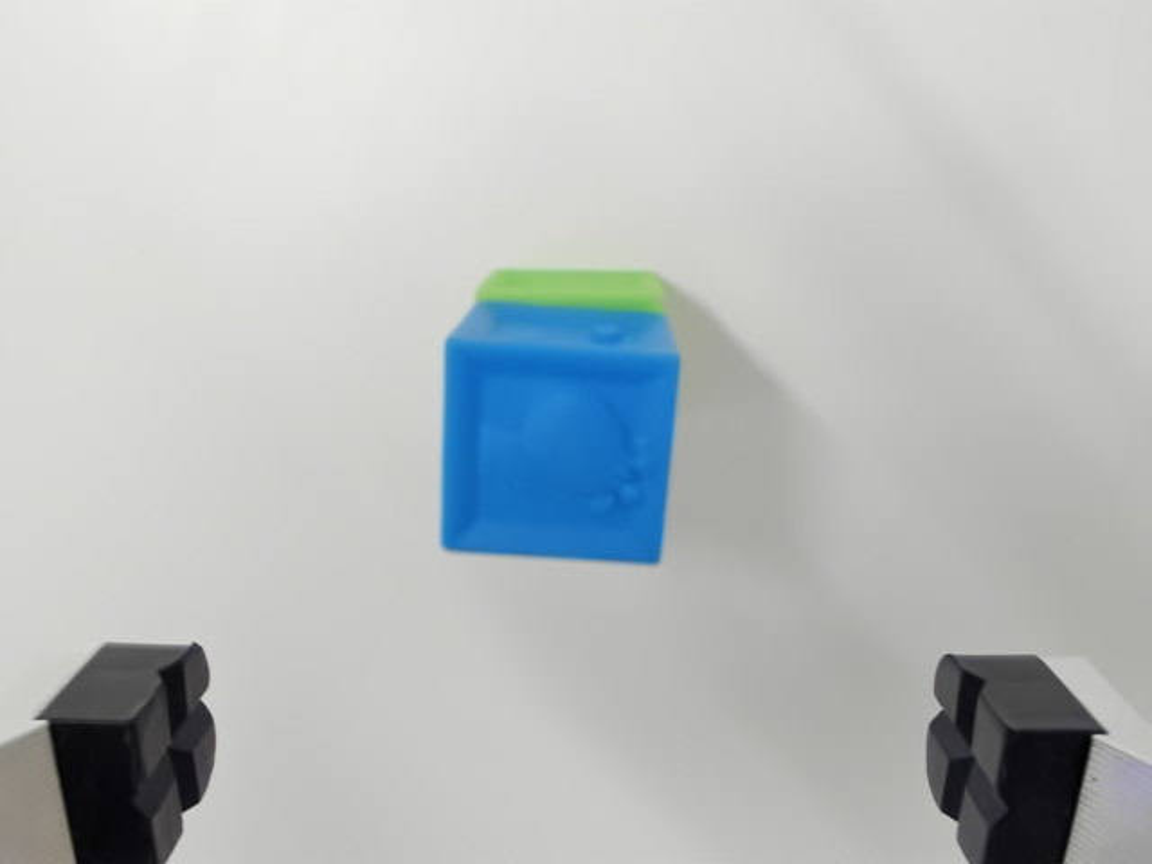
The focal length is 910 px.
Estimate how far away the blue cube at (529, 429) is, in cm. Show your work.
Physical span ≈ 5.3 cm
Endpoints: (445, 424), (672, 438)
Apparent span = √((672 − 445)² + (438 − 424)²) = 227 px
Distance from the camera = focal length × physical span / apparent span = 910 × 5.3 / 227 = 21.2 cm
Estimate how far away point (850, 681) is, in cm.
34.5
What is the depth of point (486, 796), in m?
0.36
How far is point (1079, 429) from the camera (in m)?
0.32
